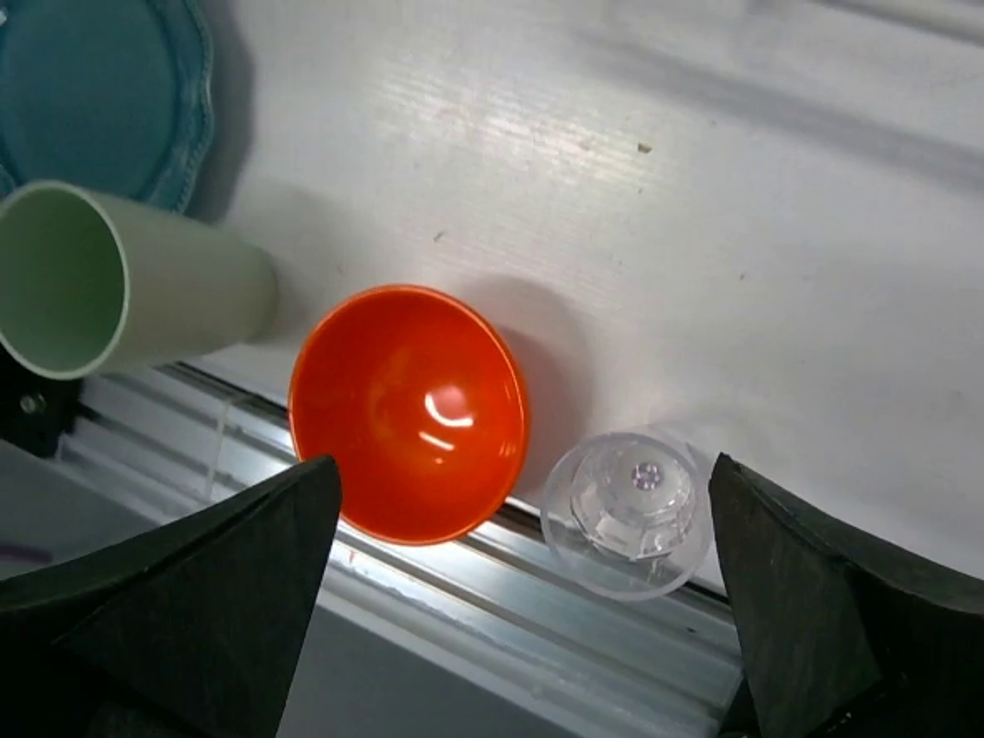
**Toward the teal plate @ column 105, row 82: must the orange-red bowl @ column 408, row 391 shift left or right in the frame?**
left

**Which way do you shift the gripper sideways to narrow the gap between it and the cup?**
left

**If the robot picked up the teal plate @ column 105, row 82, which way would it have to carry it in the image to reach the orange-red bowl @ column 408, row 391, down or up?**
down

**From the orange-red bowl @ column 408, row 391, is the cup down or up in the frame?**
up

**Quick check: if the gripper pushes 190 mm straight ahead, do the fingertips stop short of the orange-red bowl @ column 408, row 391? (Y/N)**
N

